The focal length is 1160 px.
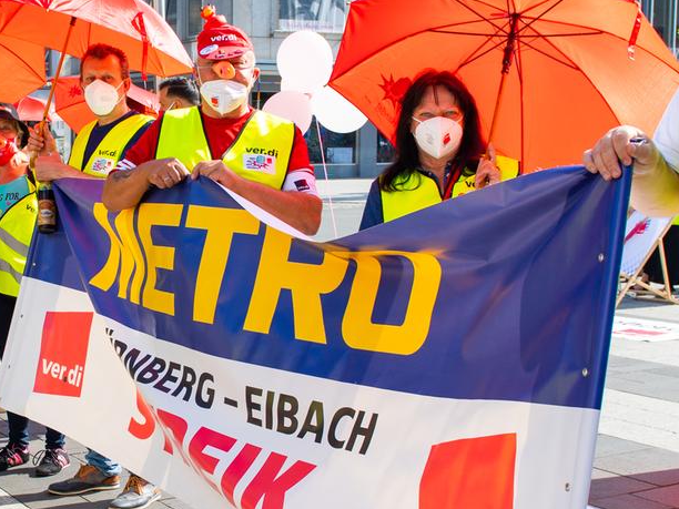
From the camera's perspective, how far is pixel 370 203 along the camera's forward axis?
13.4 feet

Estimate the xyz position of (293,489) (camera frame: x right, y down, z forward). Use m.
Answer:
(-0.14, 0.68, 3.41)

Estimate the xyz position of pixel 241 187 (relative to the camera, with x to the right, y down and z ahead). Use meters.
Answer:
(-0.33, -0.22, 3.89)

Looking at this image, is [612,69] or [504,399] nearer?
[504,399]

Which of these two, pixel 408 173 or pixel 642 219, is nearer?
pixel 408 173

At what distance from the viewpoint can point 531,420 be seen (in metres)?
2.80

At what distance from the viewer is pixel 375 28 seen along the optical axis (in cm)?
461

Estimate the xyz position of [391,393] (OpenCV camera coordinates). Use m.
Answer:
(0.13, 0.37, 3.17)

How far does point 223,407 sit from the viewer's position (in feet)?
12.0

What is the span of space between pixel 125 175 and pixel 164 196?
220mm

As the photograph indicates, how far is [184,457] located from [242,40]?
61.3 inches

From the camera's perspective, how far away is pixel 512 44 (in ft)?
14.9

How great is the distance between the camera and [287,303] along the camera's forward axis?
3.52 m

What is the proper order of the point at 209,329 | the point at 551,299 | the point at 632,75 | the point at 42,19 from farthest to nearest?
the point at 42,19
the point at 632,75
the point at 209,329
the point at 551,299

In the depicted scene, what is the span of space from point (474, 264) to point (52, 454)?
3.27 meters

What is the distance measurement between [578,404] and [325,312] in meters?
0.93

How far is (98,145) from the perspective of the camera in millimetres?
5093

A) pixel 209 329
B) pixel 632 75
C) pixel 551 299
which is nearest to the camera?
pixel 551 299

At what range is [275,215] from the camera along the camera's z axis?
156 inches

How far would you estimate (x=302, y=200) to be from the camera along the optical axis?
4026 millimetres

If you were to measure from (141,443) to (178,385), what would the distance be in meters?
0.37

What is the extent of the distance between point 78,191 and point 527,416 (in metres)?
2.29

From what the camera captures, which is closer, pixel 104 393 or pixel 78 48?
pixel 104 393
